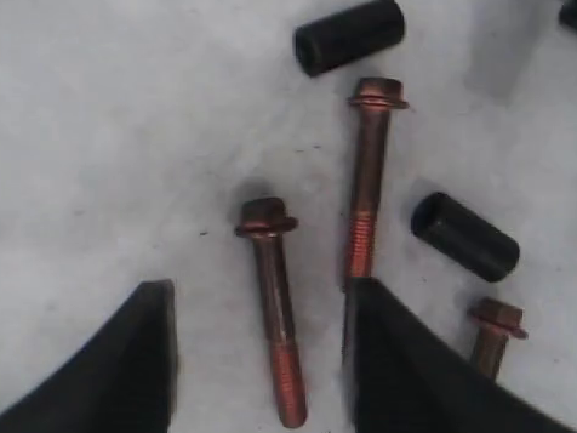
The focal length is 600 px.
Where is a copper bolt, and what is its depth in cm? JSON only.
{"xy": [266, 222], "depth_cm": 18.6}
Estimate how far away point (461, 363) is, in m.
0.08
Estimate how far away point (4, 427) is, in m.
0.07
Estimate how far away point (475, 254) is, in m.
0.20
